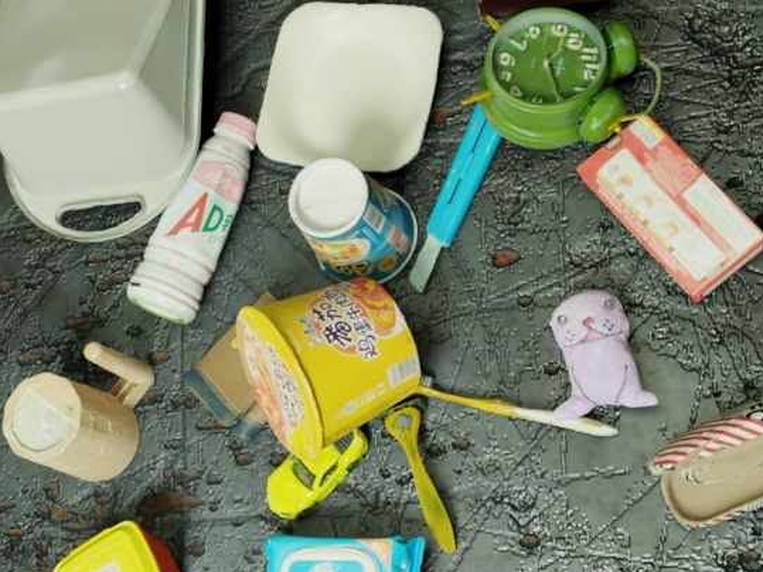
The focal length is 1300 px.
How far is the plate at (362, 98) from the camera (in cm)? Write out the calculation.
Endpoints: (265, 87), (435, 87)
True size ≈ 15.7 cm
Size in the image = 435 - 265 = 170 px
Depth = focal length × true size / size in the image = 1300 × 15.7 / 170 = 120.1 cm
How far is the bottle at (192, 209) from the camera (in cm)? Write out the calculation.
Endpoints: (250, 119), (155, 315)
True size ≈ 20.2 cm
Size in the image = √((250 - 155)² + (315 - 119)²) = 218 px
Depth = focal length × true size / size in the image = 1300 × 20.2 / 218 = 120.5 cm
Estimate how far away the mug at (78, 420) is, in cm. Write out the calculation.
Endpoints: (5, 404), (136, 453)
True size ≈ 12.6 cm
Size in the image = √((136 - 5)² + (453 - 404)²) = 140 px
Depth = focal length × true size / size in the image = 1300 × 12.6 / 140 = 117.0 cm
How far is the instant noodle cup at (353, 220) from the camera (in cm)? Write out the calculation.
Endpoints: (291, 220), (416, 220)
True size ≈ 10.8 cm
Size in the image = 416 - 291 = 125 px
Depth = focal length × true size / size in the image = 1300 × 10.8 / 125 = 112.3 cm
